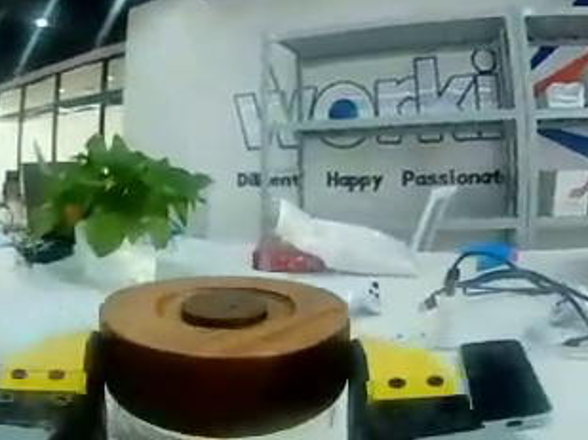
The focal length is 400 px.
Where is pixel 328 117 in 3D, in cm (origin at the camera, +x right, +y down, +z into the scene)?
(25.5, -73.1, 285.2)

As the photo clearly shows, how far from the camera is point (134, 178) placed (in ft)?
2.348

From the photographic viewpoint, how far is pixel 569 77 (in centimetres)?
222.2

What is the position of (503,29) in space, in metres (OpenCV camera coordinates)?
(1.357, -1.101, 2.094)

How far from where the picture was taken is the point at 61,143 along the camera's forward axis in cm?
442.0

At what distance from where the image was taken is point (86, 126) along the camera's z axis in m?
4.286

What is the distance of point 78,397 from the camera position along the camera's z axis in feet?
0.238

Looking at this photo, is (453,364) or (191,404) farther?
(453,364)

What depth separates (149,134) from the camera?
3.330 meters

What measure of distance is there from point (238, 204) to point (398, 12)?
6.353 ft

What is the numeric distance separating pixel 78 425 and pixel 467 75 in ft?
9.563

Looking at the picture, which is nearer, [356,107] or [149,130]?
[356,107]

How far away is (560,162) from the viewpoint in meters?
2.310

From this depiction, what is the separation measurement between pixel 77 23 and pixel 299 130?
320.8cm

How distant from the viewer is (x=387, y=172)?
2738 millimetres

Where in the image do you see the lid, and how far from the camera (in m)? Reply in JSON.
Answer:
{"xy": [225, 359], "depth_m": 0.088}

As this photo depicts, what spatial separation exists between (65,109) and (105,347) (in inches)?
208.93

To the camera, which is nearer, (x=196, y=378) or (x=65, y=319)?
(x=196, y=378)
